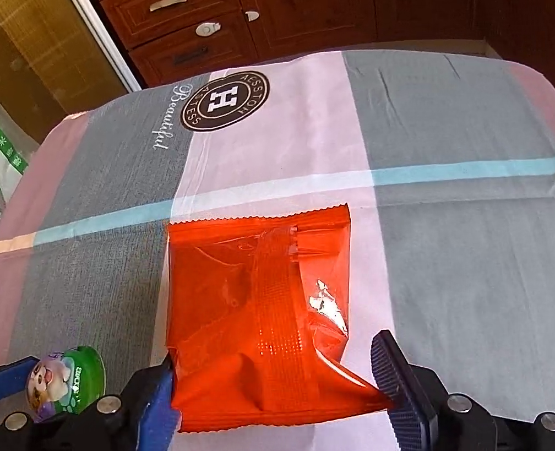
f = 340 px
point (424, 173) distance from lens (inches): 7.6
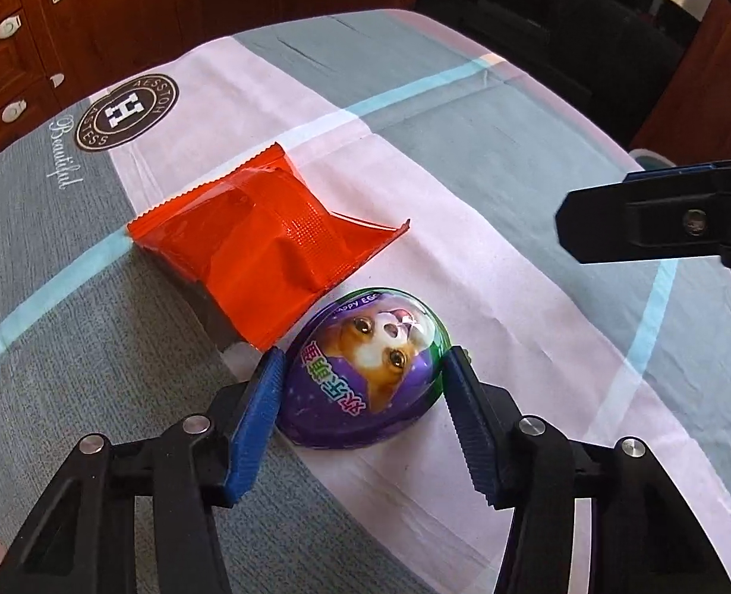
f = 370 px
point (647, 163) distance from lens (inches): 12.9
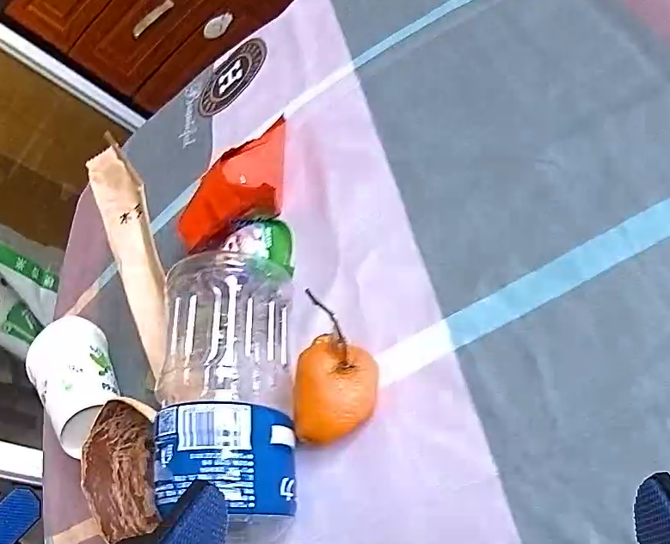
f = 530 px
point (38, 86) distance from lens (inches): 41.6
